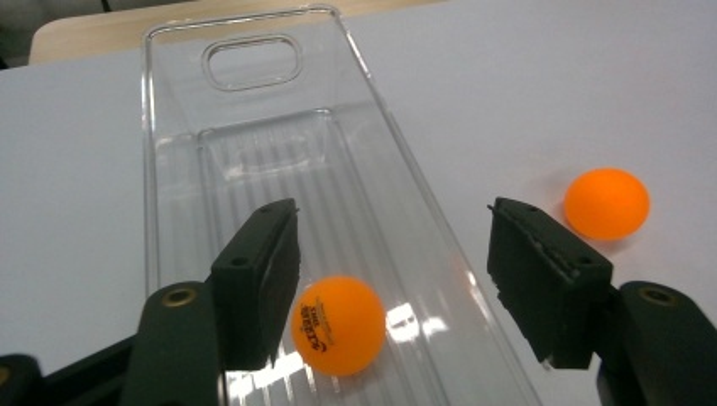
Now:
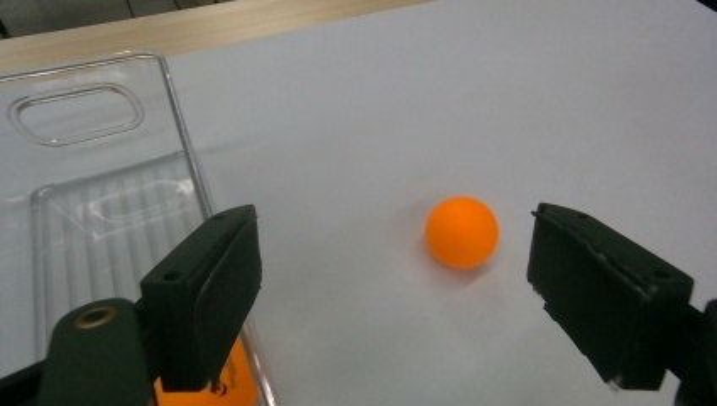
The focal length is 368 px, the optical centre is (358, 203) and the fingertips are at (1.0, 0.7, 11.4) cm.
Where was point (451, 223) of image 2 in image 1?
[595, 194]
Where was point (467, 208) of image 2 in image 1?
[615, 181]
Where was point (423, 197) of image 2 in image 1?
[567, 166]
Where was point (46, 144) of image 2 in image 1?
[220, 89]
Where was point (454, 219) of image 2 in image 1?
[599, 190]
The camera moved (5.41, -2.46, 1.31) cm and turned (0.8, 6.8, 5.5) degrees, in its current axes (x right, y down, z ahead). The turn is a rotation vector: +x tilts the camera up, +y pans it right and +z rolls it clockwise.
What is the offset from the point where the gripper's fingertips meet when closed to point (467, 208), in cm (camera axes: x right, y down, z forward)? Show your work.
Same point in image 1: (615, 181)
Lens distortion: small
Corrected for the turn = (615, 181) rotated by (-0.8, -6.8, -5.5) degrees = (552, 167)
Parallax in x = 552 - 467 = 85 px
Pixels from centre = 552 - 358 = 194 px
Depth = (focal length * move right - pixels from centre * move ahead) / parallax = (368 * 5.41 - 194 * 1.31) / 85 = (1990.88 - 254.14) / 85 = 1736.74 / 85 = 20.4 cm
Right of the camera = (x - centre x) * depth / focal length = (467 - 358) * 20.4 / 368 = 6.0 cm
Down from the camera = (y - centre y) * depth / focal length = (208 - 203) * 20.4 / 368 = 0.3 cm
Offset = (right, down, depth) - fingertips = (6.0, 0.3, 20.4) - (1.0, 0.7, 11.4) = (5.0, -0.4, 9.0) cm
Between the fingers? no
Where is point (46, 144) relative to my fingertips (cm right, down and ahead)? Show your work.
Same point in image 1: (220, 89)
Lens distortion: small
Corrected for the turn = (220, 89) rotated by (-0.8, -6.8, -5.5) degrees = (157, 105)
Parallax in x = 157 - 46 = 111 px
Pixels from centre = 157 - 358 = -201 px
Depth = (focal length * move right - pixels from centre * move ahead) / parallax = (368 * 5.41 - (-201) * 1.31) / 111 = (1990.88 - (-263.31)) / 111 = 2254.19 / 111 = 20.3 cm
Right of the camera ≈ -17.4 cm
Down from the camera ≈ -3.3 cm
Offset = (right, down, depth) - fingertips = (-17.4, -3.3, 20.3) - (1.0, 0.7, 11.4) = (-18.4, -4.0, 8.9) cm
Between the fingers? no
